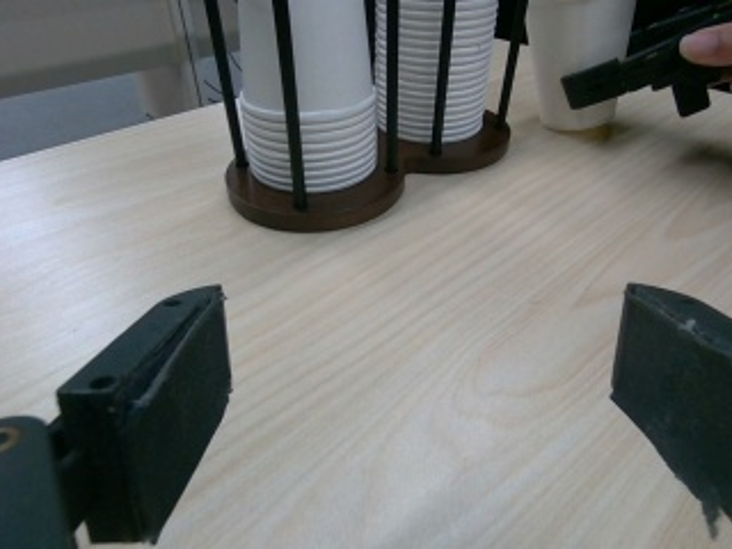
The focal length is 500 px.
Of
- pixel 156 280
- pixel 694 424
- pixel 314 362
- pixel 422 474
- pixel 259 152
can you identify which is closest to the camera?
pixel 694 424

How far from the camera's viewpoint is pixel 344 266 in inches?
9.59

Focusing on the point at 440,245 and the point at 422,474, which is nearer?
the point at 422,474

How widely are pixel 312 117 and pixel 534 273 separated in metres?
0.133

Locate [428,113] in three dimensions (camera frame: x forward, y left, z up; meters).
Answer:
(0.309, -0.040, 0.101)

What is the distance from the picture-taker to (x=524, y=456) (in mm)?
163

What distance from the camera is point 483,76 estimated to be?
1.021 ft

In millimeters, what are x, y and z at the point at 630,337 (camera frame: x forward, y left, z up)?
(89, -49, -12)

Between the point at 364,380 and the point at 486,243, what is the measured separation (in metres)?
0.109

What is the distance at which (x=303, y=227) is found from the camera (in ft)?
0.864

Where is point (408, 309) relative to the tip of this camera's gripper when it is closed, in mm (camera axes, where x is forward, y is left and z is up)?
(106, -5, -8)

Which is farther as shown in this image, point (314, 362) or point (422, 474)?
point (314, 362)

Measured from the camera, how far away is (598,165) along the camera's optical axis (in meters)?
0.326

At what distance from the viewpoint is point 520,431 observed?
0.560 feet

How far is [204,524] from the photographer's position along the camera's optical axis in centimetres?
14.8

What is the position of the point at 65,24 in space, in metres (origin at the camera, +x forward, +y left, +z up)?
(1.347, 0.802, 0.670)

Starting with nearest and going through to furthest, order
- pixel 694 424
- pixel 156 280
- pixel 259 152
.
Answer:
pixel 694 424 → pixel 156 280 → pixel 259 152

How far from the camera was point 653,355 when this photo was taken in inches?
3.26

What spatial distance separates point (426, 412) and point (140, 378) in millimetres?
125

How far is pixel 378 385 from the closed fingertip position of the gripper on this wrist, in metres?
0.082

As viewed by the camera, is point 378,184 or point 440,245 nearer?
point 440,245

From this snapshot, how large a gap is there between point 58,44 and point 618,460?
165.5cm

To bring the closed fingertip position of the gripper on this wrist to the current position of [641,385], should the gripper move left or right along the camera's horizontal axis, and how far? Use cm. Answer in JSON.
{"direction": "right", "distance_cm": 3.5}

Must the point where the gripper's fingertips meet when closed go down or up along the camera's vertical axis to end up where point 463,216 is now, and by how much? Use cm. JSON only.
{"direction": "up", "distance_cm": 4.0}

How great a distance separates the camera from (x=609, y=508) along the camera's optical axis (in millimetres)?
149

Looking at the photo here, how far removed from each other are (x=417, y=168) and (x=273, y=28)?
124 mm

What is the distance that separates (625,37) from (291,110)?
0.810 feet
